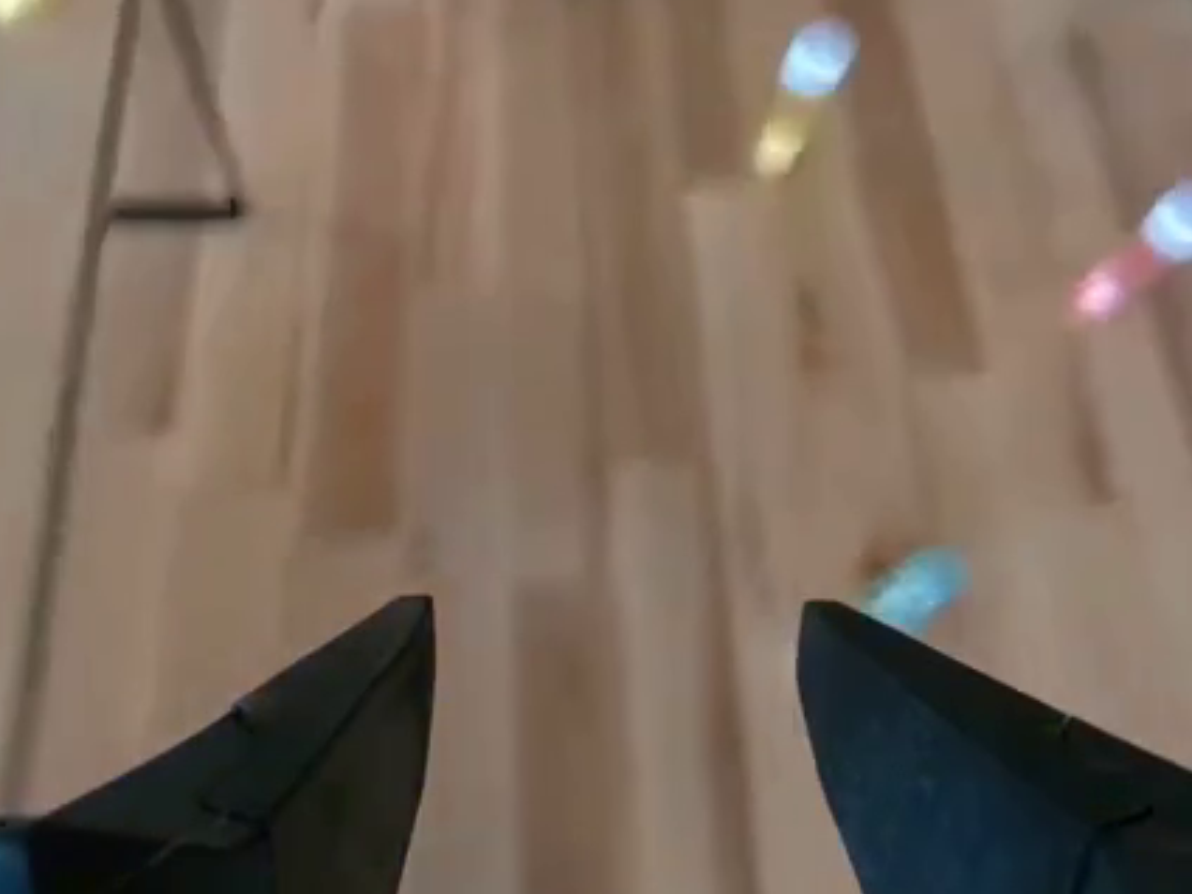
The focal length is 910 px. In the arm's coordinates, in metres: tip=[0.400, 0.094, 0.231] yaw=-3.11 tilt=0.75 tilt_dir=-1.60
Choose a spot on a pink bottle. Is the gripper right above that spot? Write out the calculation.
Pink bottle: at (1184, 220)
Where the gripper would land: (545, 799)
Gap right in the image ≈ 0.263 m
Gap up in the image ≈ 0.225 m
Image right, in the arm's axes = (cos(yaw), sin(yaw)) = (cos(-3.11), sin(-3.11)) = (-1.000, -0.032)
Image up, in the arm's axes = (-sin(yaw), cos(yaw)) = (0.032, -1.000)
Move = gap right * image right + gap up * image up = 0.263 * (-1.000, -0.032) + 0.225 * (0.032, -1.000) = (-0.256, -0.233) m
Goal = tip + move = (0.400, 0.094) + (-0.256, -0.233) = (0.144, -0.139) m
Distance to move = sqrt((-0.256)^2 + (-0.233)^2) = 0.346 m
Lined up (within 0.02 m)? 0.346 >= 0.02, so no
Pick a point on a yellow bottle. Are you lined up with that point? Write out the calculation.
Yellow bottle: at (822, 46)
Where the gripper would land: (545, 799)
Gap right in the image ≈ 0.116 m
Gap up in the image ≈ 0.305 m
Image right, in the arm's axes = (cos(yaw), sin(yaw)) = (cos(-3.11), sin(-3.11)) = (-1.000, -0.032)
Image up, in the arm's axes = (-sin(yaw), cos(yaw)) = (0.032, -1.000)
Move = gap right * image right + gap up * image up = 0.116 * (-1.000, -0.032) + 0.305 * (0.032, -1.000) = (-0.106, -0.309) m
Goal = tip + move = (0.400, 0.094) + (-0.106, -0.309) = (0.294, -0.215) m
Distance to move = sqrt((-0.106)^2 + (-0.309)^2) = 0.327 m
Lined up (within 0.02 m)? 0.327 >= 0.02, so no
